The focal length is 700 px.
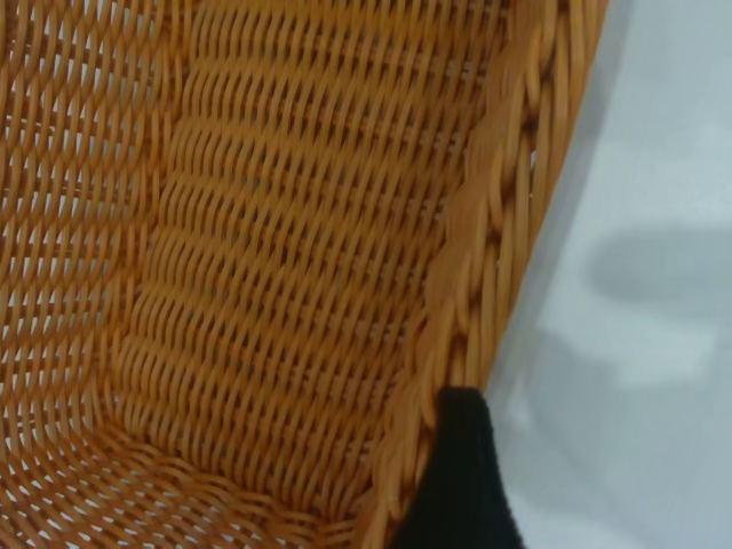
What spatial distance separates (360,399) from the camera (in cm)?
25.6

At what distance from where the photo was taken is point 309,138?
25.6 centimetres

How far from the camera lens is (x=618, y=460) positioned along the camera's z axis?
0.224 metres

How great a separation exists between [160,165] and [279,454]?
0.123 meters

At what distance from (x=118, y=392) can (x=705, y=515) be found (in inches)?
8.70

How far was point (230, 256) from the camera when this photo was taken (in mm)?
270

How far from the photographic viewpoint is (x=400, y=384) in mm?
243

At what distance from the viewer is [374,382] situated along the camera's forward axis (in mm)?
255

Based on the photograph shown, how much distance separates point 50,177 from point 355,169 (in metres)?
0.110

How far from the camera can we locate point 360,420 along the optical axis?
25.6 cm

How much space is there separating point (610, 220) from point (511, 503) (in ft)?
0.328

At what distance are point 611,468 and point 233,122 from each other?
181 millimetres

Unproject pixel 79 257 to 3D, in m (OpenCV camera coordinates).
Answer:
(-0.112, -0.010, 0.270)

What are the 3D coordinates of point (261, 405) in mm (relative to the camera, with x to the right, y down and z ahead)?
(-43, 47, 268)

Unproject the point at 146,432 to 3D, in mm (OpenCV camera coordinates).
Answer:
(-92, 61, 287)

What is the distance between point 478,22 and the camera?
0.234 meters

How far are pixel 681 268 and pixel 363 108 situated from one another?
11.8 centimetres

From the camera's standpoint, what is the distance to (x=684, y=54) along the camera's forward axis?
211 millimetres

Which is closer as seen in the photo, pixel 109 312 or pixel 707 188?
pixel 707 188
